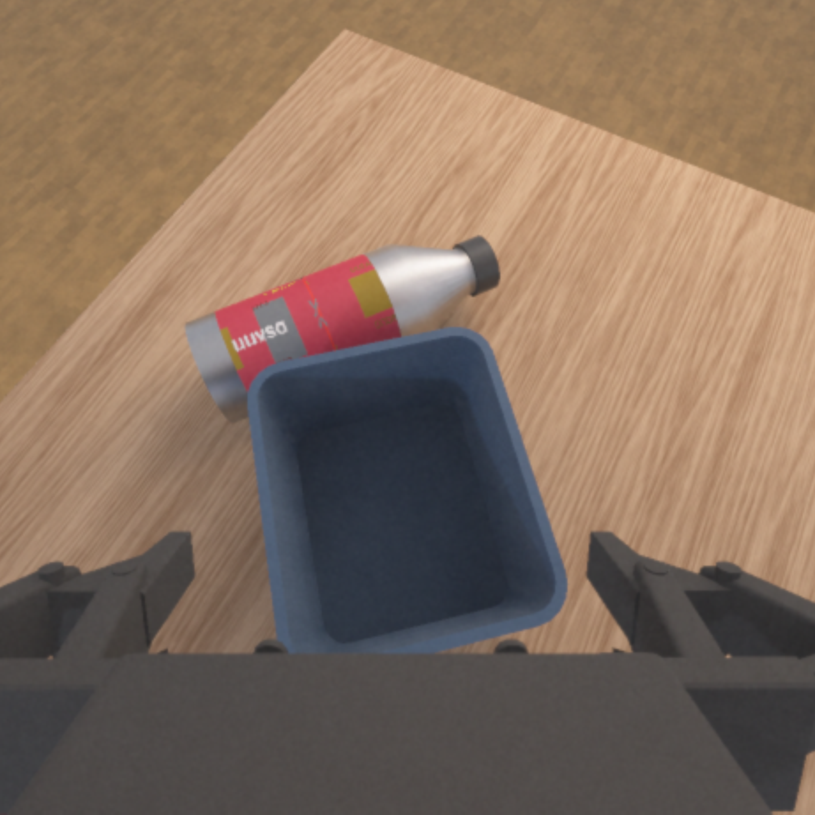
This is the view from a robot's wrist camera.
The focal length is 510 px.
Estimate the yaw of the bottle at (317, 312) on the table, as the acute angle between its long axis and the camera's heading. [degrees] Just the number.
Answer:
62
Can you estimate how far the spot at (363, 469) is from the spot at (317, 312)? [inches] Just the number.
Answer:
3.3
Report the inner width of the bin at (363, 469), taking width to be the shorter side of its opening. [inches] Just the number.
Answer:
3.5
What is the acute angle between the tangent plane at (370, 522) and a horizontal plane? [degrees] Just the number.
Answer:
0
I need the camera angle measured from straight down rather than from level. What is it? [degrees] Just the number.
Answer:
20
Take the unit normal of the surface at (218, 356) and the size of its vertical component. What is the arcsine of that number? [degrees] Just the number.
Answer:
73
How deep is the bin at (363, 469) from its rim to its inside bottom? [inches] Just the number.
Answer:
3.1
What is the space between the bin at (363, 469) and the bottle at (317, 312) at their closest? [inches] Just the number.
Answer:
0.4
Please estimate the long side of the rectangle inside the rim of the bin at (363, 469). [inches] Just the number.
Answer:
4.1
